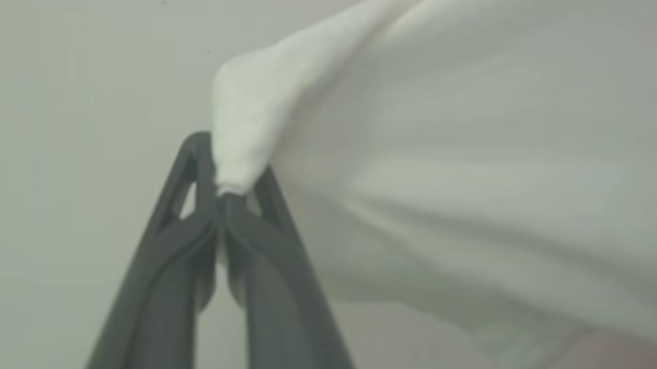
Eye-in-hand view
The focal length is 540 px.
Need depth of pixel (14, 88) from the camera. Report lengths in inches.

around 12.1 inches

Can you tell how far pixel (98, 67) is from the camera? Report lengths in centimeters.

around 30.4 centimeters

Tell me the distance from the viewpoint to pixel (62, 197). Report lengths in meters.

around 0.312 meters

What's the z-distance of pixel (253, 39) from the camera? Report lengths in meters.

around 0.289 meters

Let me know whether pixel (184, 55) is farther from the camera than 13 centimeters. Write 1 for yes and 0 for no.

1

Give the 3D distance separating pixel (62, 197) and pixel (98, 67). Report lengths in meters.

around 0.083 meters

